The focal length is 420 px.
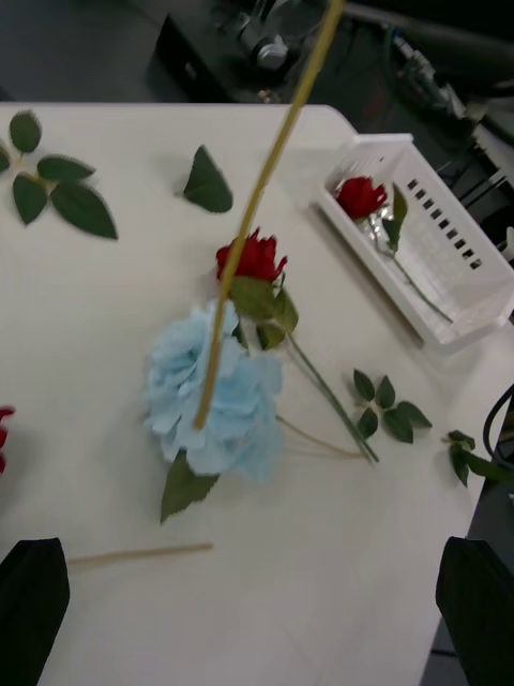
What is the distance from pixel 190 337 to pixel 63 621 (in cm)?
21.9

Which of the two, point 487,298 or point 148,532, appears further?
point 487,298

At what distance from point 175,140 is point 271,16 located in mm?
1939

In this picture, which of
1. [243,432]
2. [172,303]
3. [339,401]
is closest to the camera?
[243,432]

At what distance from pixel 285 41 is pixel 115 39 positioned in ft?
2.875

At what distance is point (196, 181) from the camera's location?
0.539 metres

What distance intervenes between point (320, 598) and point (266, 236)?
1.468 ft

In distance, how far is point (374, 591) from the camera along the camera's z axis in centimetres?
41.4

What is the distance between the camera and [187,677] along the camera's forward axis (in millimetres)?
294

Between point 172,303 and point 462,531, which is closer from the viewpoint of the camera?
point 172,303

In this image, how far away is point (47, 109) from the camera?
484 mm

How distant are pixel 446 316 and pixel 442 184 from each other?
26.3 cm

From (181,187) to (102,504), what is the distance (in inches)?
15.85

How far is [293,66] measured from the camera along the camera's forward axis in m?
2.534

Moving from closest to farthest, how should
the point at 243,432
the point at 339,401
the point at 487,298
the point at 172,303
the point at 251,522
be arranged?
the point at 243,432 → the point at 251,522 → the point at 172,303 → the point at 339,401 → the point at 487,298

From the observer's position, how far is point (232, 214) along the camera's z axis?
1.913 feet

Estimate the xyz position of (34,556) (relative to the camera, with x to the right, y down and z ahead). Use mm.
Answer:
(-48, 46, 90)

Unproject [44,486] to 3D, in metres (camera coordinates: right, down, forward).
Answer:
(-0.153, 0.104, 0.302)

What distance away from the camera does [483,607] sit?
0.085 meters

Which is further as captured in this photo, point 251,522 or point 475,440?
point 475,440

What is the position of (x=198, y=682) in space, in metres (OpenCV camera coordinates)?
(-0.040, 0.242, 0.296)

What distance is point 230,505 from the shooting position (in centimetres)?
37.4

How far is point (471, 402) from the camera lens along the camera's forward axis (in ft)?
2.286
